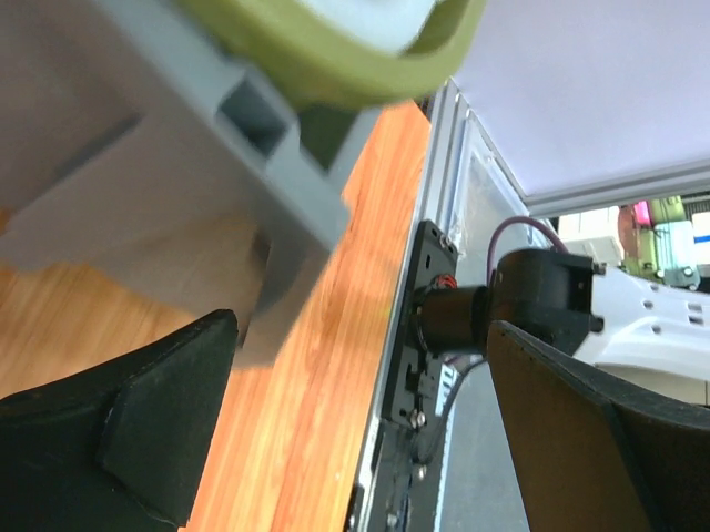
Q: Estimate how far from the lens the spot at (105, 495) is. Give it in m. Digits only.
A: 0.076
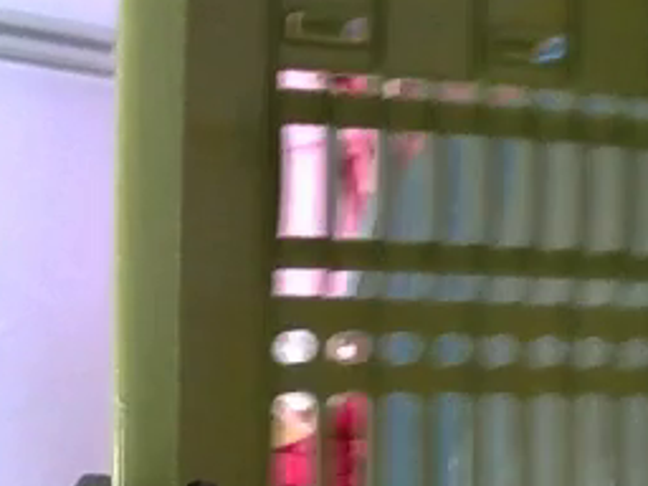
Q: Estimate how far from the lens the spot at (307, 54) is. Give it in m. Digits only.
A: 0.238
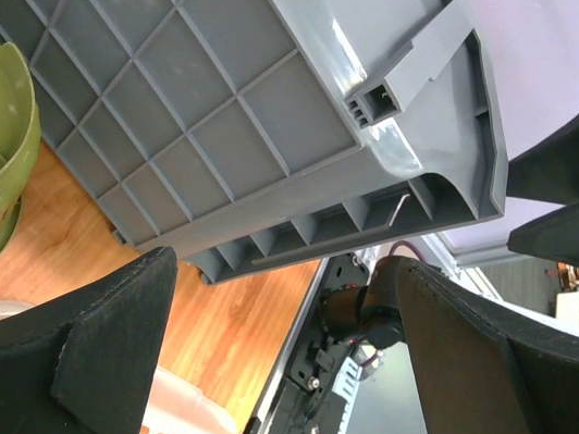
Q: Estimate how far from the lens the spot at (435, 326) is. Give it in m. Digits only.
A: 0.109
